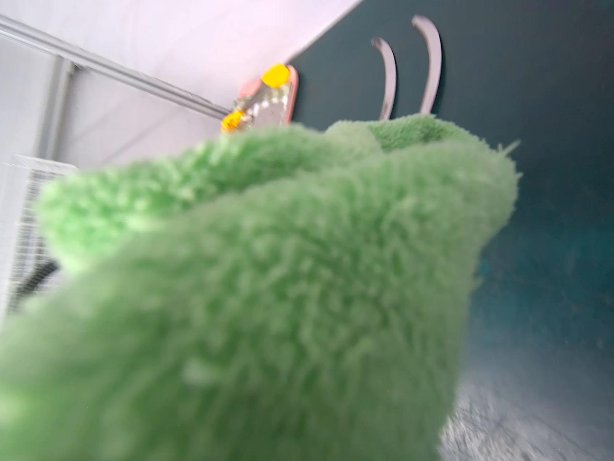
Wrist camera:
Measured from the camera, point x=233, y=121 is 71.0 centimeters away.
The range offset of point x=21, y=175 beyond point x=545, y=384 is 37.9 centimeters.
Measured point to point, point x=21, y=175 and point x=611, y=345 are 93.9 centimeters apart.
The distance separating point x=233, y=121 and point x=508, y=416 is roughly 75.1 centimeters.
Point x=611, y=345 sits 17.4 centimeters from the camera.
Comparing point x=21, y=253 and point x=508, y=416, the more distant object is point x=21, y=253.
